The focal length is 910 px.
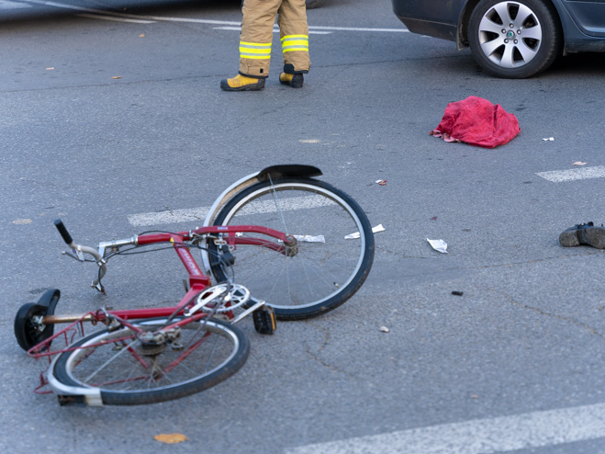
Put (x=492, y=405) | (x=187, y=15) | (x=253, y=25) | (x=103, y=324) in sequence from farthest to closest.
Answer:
(x=187, y=15) → (x=253, y=25) → (x=103, y=324) → (x=492, y=405)

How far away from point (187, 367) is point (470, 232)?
1.97 m

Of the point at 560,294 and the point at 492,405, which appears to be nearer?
the point at 492,405

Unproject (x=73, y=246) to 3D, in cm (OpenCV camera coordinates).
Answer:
(-99, 9, 401)

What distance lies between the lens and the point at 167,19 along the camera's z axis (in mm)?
11509

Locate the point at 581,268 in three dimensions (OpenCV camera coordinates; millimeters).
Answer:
(1355, 203, 4370)

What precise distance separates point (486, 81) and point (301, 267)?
420 cm

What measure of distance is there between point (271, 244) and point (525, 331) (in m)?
1.17

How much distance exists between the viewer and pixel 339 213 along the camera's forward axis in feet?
15.8

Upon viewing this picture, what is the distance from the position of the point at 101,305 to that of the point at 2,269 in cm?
68

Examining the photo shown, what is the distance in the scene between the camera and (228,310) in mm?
3651

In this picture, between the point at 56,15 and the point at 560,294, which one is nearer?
the point at 560,294

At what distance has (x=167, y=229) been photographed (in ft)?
16.4

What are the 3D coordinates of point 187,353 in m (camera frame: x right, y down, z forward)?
(-0.44, 0.49, 3.52)

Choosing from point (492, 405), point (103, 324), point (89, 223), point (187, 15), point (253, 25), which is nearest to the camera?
point (492, 405)

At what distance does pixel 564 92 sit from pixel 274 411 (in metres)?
5.24

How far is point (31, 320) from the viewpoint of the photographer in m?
3.67

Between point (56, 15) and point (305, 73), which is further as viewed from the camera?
point (56, 15)

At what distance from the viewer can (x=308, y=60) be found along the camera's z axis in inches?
314

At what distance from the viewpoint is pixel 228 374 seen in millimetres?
3252

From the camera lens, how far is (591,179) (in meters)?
5.59

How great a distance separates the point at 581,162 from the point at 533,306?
7.32 feet

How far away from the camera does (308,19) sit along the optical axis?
11195mm
